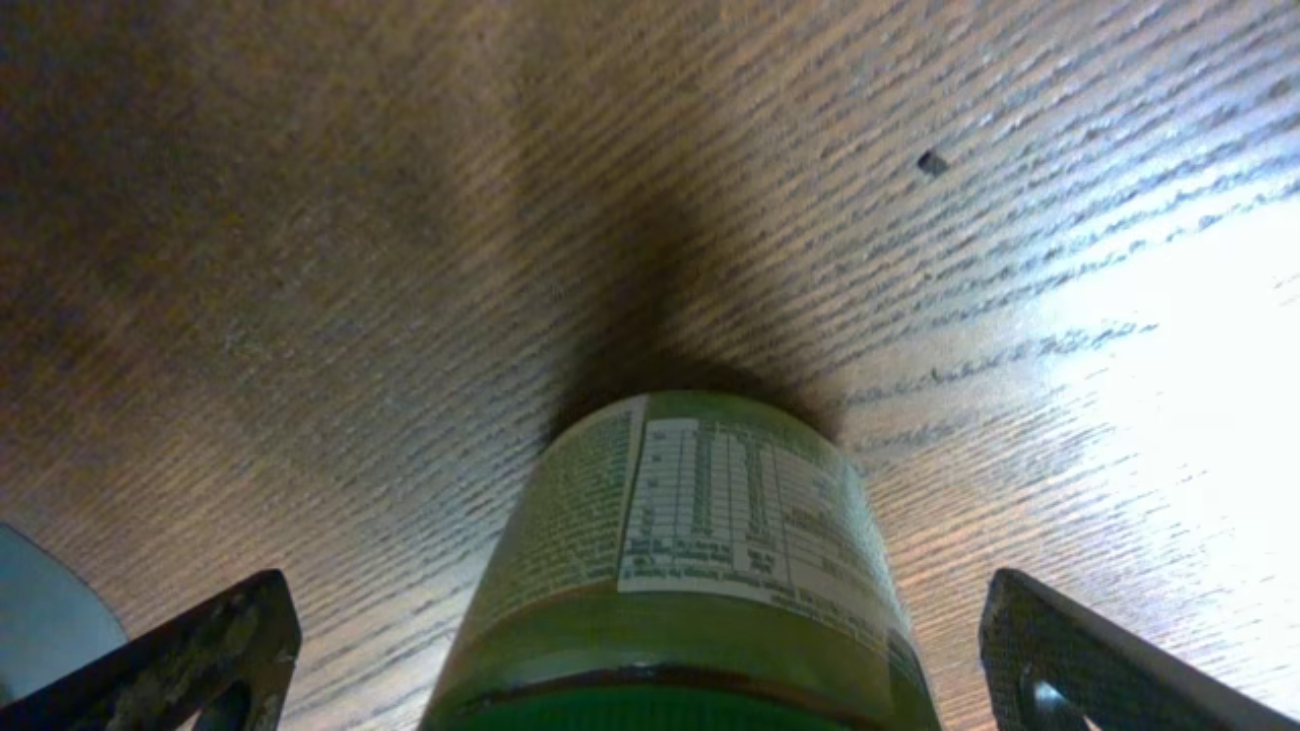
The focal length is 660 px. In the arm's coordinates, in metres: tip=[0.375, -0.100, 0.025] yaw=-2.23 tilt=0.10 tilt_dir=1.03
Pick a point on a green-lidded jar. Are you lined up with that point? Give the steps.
Green-lidded jar: at (683, 608)
Spot straight below the gripper: (662, 469)
Error right in the image ≈ 0.007 m
Error up in the image ≈ 0.018 m (measured in the arm's xy plane; from this camera angle, the point appears below the landing spot)
Image right, in the arm's axes = (cos(yaw), sin(yaw)) = (cos(-2.23), sin(-2.23)) = (-0.612, -0.790)
Image up, in the arm's axes = (-sin(yaw), cos(yaw)) = (0.790, -0.612)
Move = error right · image right + error up · image up = 0.007 · (-0.612, -0.790) + 0.018 · (0.790, -0.612) = (0.010, -0.017) m
Goal = tip + move = (0.375, -0.100) + (0.010, -0.017) = (0.385, -0.117) m
Distance to move = √(0.010² + (-0.017)²) = 0.01972 m
Lined up (within 0.02 m)? 0.01972 < 0.02, so yes
